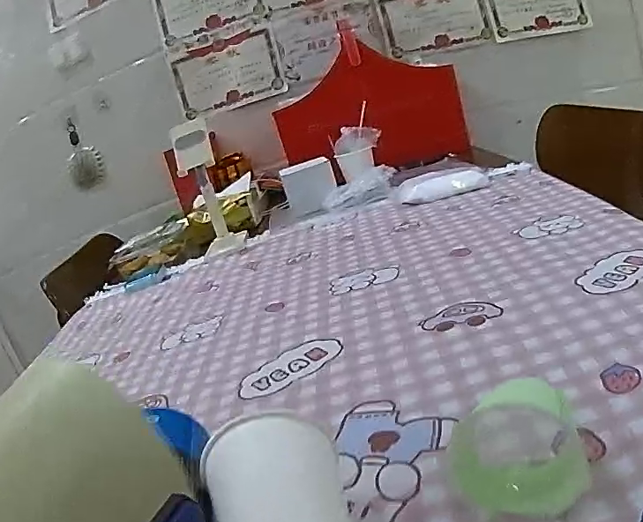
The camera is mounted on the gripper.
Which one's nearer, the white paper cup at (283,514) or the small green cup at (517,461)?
the white paper cup

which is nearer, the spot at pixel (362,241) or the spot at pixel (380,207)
the spot at pixel (362,241)

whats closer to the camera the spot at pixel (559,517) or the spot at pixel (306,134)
the spot at pixel (559,517)

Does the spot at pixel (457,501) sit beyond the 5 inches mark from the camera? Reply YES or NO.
YES

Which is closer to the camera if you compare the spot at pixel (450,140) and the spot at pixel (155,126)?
the spot at pixel (450,140)

